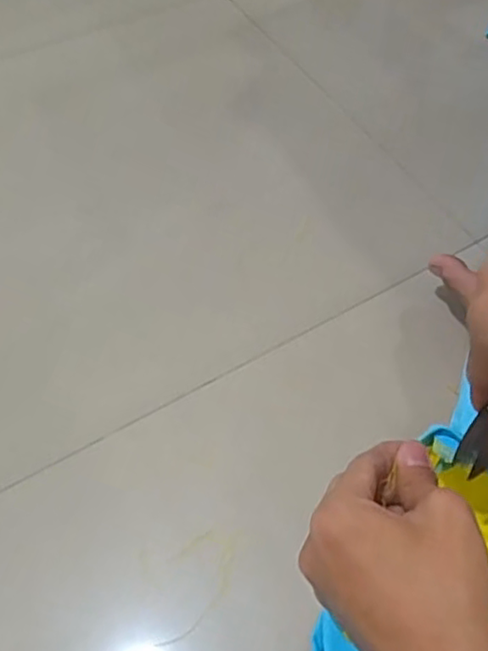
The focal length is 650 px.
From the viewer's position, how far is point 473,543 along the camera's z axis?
293mm

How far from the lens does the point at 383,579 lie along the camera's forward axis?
0.942ft

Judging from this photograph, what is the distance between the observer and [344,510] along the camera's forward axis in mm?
311

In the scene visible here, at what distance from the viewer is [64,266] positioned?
0.705m

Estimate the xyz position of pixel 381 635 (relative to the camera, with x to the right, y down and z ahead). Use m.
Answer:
(0.061, 0.129, 0.285)

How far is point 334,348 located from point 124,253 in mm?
254

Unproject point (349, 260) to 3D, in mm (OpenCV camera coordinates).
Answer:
(121, -75, 713)

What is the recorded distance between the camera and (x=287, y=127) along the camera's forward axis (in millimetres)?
794

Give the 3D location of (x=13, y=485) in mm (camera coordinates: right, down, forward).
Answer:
(-182, 125, 566)

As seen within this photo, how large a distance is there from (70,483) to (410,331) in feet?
1.088

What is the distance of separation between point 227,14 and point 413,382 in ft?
2.110

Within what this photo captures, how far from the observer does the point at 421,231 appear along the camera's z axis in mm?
711

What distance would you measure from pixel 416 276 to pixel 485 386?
0.335m

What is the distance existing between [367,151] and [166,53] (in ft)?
1.033

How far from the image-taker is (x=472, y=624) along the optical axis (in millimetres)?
273

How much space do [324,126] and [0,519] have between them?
1.821 ft

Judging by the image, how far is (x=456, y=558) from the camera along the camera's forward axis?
0.288 meters

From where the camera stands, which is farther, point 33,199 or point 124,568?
point 33,199

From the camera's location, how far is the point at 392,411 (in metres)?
0.584
